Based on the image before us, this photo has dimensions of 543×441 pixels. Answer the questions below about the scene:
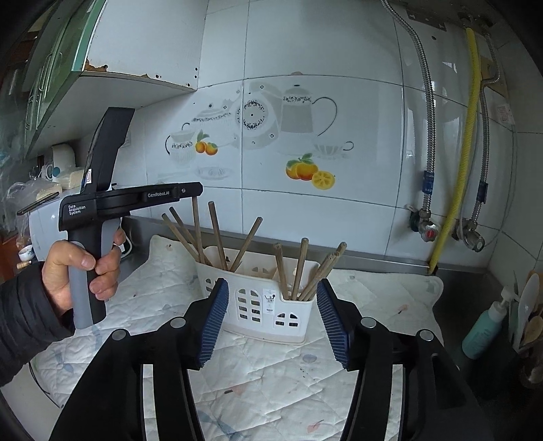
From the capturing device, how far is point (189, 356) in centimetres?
6.3

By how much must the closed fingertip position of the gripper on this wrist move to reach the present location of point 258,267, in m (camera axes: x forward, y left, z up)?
(0.229, 0.022, -0.028)

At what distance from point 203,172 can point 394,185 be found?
0.427m

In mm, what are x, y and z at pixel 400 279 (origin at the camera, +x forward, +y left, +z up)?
(375, -278, -104)

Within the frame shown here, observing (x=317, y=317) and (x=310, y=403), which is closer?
(x=310, y=403)

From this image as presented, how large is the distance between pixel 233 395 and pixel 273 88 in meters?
0.548

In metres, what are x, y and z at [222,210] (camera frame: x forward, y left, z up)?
(0.496, 0.116, 0.050)

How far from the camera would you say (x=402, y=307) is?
1.260 feet

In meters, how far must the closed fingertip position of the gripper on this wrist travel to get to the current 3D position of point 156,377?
0.091

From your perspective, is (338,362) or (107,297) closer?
(107,297)

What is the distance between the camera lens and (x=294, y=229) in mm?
456

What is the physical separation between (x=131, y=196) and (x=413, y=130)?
452mm

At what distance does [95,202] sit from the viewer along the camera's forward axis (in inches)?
4.83

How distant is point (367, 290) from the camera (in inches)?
15.92

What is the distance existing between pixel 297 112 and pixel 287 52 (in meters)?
0.146

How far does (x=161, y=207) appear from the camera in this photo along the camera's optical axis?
564 millimetres

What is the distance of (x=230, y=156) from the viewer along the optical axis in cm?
44.0

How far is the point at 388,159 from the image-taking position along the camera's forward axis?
339mm

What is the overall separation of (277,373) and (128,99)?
660mm

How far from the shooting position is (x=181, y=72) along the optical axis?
0.332 metres

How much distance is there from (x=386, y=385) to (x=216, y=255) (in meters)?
0.353

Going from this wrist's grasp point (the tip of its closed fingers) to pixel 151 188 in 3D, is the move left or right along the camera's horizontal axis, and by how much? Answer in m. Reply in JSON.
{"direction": "left", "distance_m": 0.106}

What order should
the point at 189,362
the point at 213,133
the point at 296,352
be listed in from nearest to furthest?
the point at 189,362 < the point at 296,352 < the point at 213,133

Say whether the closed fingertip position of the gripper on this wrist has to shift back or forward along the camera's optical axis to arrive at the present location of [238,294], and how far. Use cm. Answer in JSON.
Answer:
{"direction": "forward", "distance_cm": 18.3}

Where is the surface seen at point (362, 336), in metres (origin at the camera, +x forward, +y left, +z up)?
(0.072, -0.038, -0.043)

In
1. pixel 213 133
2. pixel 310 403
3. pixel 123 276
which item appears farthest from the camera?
pixel 123 276

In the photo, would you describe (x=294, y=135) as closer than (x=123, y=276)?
Yes
